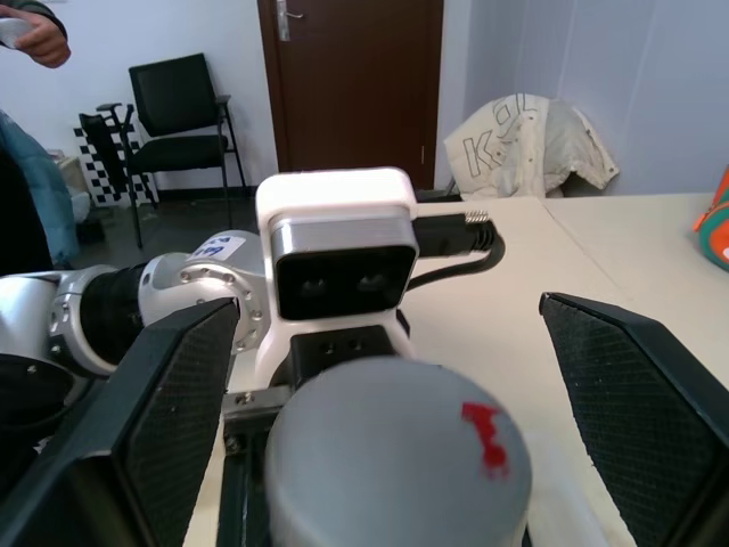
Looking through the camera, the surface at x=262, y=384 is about 16.7cm away.
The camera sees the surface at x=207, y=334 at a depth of 8.3cm.
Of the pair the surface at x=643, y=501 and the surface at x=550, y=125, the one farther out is the surface at x=550, y=125.
